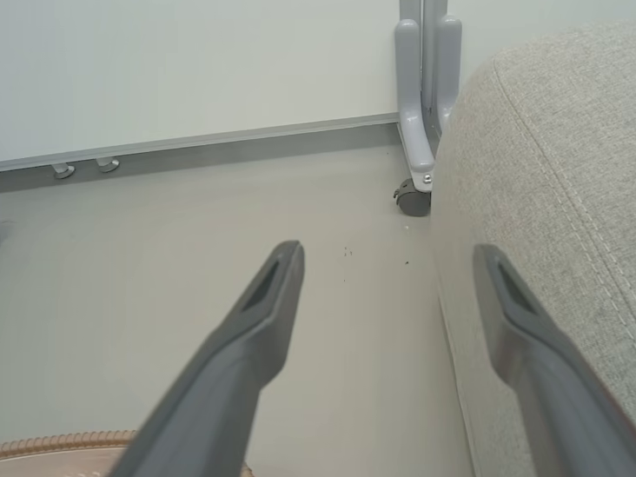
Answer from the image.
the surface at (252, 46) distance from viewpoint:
66.0 centimeters
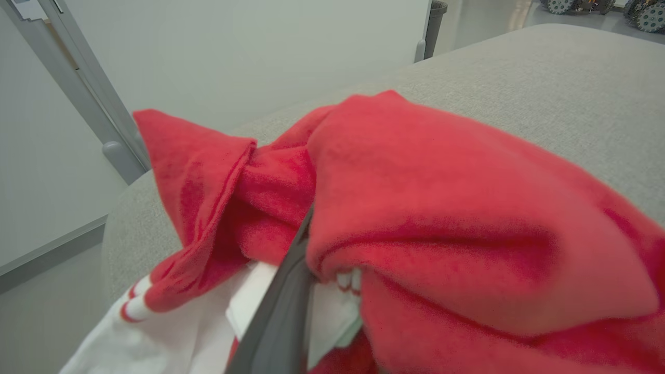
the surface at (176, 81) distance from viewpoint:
53.2 centimeters
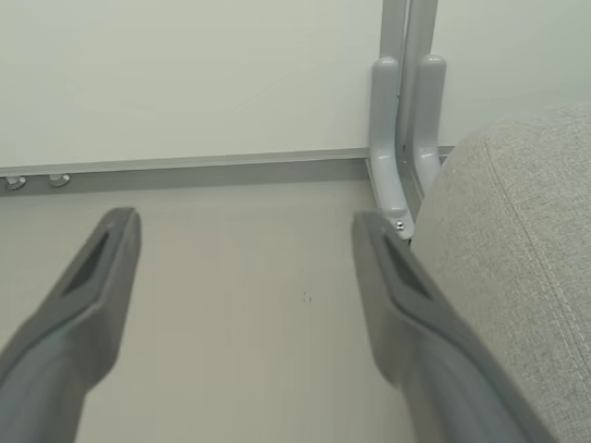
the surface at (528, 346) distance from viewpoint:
33.3 centimeters
